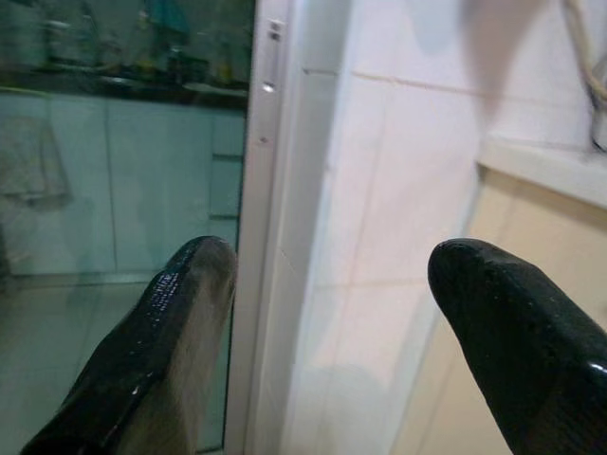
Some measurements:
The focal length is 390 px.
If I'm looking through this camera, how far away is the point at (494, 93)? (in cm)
48.4 cm
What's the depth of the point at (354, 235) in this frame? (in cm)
52.9 cm
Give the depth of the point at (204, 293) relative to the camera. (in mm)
76 mm
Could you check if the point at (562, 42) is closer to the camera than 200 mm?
no
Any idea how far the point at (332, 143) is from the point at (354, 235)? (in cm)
13.3 cm
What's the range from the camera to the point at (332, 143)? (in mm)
469 mm
